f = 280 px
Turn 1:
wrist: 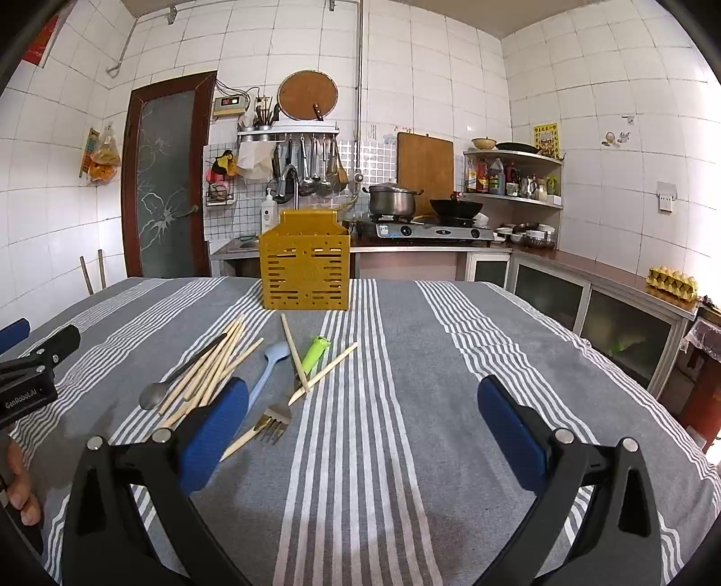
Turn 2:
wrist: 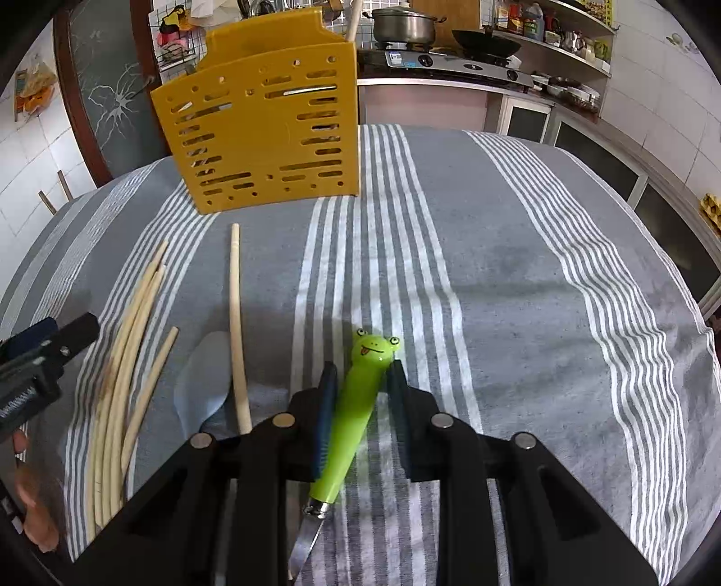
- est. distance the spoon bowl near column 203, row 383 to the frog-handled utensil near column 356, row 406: 8.0 centimeters
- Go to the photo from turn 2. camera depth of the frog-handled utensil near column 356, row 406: 10.7 centimeters
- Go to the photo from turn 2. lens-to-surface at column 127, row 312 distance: 14.5 centimeters
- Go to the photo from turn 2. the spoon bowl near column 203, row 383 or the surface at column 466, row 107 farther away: the surface at column 466, row 107
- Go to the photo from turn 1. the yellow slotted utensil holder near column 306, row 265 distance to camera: 45.2 centimeters
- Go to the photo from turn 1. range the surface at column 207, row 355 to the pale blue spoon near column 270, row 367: 9.0 centimeters
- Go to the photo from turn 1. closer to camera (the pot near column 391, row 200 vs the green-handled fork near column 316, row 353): the green-handled fork
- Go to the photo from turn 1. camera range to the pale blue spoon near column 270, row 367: 29.1 centimeters
